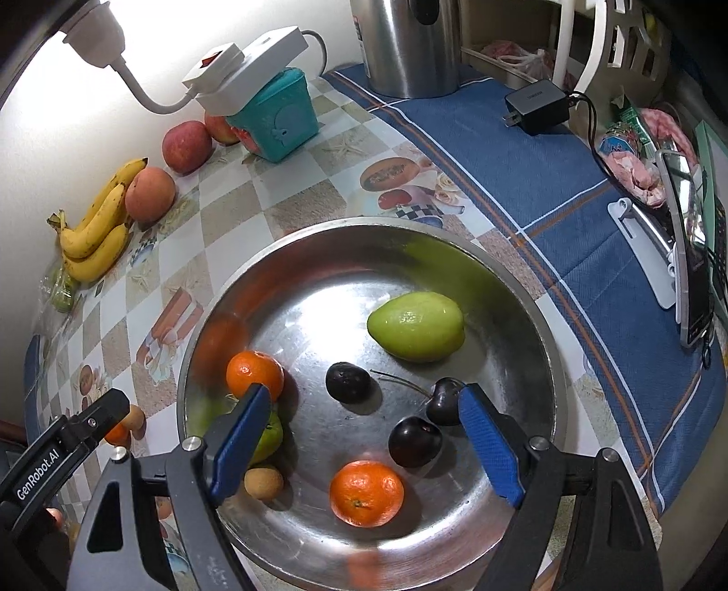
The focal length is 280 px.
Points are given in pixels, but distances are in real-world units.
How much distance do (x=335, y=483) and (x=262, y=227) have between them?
0.20 m

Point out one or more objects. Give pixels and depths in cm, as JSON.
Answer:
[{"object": "steel bowl", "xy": [538, 317], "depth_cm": 13.1}]

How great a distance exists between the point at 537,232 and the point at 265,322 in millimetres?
217

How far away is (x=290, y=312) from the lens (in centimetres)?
19.3

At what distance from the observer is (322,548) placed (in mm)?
130

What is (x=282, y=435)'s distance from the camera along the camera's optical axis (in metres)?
0.15

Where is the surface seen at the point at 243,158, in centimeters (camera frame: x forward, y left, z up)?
(27.6, 14.3, 18.6)

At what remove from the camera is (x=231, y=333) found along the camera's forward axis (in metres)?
0.18

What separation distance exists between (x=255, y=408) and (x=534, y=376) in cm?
14.0

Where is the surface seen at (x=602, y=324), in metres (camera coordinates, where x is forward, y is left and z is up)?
(0.149, -0.176, -0.008)

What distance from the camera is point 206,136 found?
0.902ft

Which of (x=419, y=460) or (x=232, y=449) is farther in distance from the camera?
(x=419, y=460)

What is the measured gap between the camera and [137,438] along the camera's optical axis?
0.19 meters

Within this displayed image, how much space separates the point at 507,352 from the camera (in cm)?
14.9

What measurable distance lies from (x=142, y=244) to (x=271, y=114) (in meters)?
0.23

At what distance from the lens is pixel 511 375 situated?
146 millimetres

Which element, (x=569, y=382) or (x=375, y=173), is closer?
(x=569, y=382)

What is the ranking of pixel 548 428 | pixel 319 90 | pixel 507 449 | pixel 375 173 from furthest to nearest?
pixel 319 90 > pixel 375 173 > pixel 548 428 > pixel 507 449
